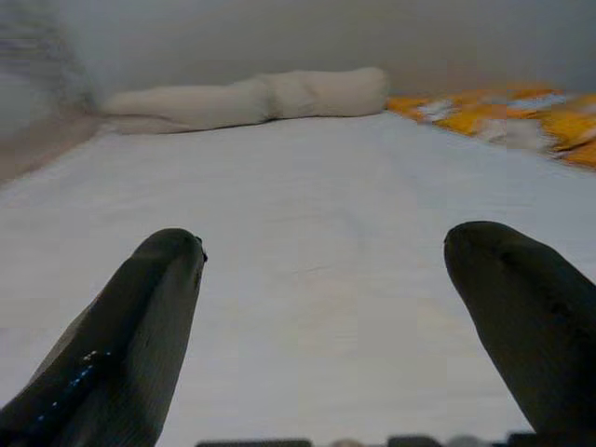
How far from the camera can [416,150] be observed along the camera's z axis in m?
0.825

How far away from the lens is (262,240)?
51.1 cm

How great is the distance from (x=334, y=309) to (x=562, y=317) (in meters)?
0.323

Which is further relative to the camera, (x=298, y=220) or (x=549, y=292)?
(x=298, y=220)

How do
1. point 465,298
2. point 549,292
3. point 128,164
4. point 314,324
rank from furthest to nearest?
point 128,164
point 314,324
point 465,298
point 549,292

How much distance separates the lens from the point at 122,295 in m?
0.067

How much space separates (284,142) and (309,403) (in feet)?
2.350

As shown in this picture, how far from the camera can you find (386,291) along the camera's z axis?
0.401 meters

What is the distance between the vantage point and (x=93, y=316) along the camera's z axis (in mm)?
63

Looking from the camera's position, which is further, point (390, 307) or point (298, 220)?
point (298, 220)

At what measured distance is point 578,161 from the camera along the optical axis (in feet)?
2.291

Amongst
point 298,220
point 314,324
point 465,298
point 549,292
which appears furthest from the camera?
point 298,220

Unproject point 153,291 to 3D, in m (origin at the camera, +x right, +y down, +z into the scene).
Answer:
(-0.027, 0.013, 0.070)

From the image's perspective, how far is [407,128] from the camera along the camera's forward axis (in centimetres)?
96.3

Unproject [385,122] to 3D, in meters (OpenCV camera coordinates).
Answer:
(0.234, -0.263, 1.027)

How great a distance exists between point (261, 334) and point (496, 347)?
289 mm

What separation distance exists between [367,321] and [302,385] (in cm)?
9.4

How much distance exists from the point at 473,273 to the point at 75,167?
0.965 m

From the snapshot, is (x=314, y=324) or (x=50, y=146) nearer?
(x=314, y=324)

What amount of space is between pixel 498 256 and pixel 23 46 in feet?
4.207

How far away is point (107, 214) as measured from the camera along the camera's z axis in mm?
616

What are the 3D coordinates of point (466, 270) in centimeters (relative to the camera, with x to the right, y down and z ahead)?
(4.2, 1.3, 9.5)

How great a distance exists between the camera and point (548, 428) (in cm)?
7.1
